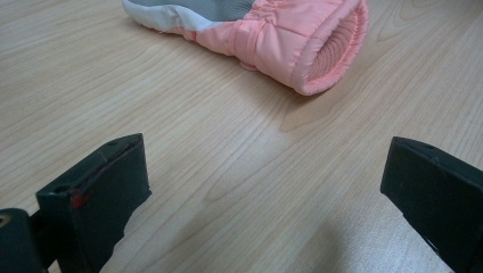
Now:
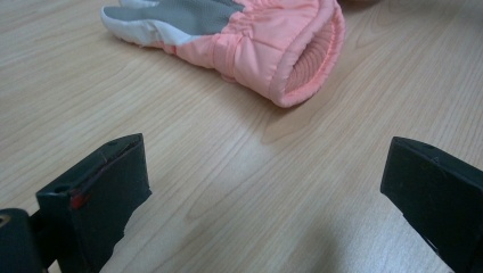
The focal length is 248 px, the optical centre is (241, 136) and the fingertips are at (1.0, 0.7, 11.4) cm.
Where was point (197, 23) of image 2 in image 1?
[218, 9]
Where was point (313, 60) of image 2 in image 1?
[335, 50]
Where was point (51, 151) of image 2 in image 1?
[72, 130]
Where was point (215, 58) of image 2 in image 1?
[236, 45]
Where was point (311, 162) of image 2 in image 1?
[331, 151]
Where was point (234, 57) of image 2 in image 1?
[256, 43]
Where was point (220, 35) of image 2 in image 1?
[242, 22]
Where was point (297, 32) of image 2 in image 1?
[323, 18]
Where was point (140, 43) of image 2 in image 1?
[160, 29]
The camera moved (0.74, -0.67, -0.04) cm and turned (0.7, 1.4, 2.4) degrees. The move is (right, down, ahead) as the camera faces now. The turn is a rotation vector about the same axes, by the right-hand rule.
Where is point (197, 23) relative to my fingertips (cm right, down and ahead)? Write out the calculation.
Match in image 1: (218, 9)
Lens distortion: small
Corrected for the turn = (218, 9) rotated by (-0.7, -1.4, -2.4) degrees = (207, 14)
Parallax in x = 207 - 197 = 10 px
Pixels from centre = 207 - 241 = -34 px
Depth = (focal length * move right - pixels from centre * move ahead) / parallax = (248 * 0.74 - (-34) * (-0.04)) / 10 = (183.52 - 1.36) / 10 = 182.16 / 10 = 18.2 cm
Right of the camera = (x - centre x) * depth / focal length = (197 - 241) * 18.2 / 248 = -3.2 cm
Down from the camera = (y - centre y) * depth / focal length = (23 - 136) * 18.2 / 248 = -8.3 cm
From the fingertips = (right, down, depth) - fingertips = (-3.2, -8.3, 18.2) - (1.0, 0.7, 11.4) = (-4.2, -9.0, 6.8) cm
Would the fingertips close on that exact spot? no
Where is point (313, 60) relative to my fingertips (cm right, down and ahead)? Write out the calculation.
Match in image 1: (335, 50)
Lens distortion: small
Corrected for the turn = (335, 50) rotated by (-0.7, -1.4, -2.4) degrees = (324, 50)
Parallax in x = 324 - 313 = 11 px
Pixels from centre = 324 - 241 = 83 px
Depth = (focal length * move right - pixels from centre * move ahead) / parallax = (248 * 0.74 - 83 * (-0.04)) / 11 = (183.52 - (-3.32)) / 11 = 186.84 / 11 = 17.0 cm
Right of the camera = (x - centre x) * depth / focal length = (313 - 241) * 17.0 / 248 = 4.9 cm
Down from the camera = (y - centre y) * depth / focal length = (60 - 136) * 17.0 / 248 = -5.2 cm
From the fingertips = (right, down, depth) - fingertips = (4.9, -5.2, 17.0) - (1.0, 0.7, 11.4) = (3.9, -5.9, 5.6) cm
Would the fingertips close on that exact spot? no
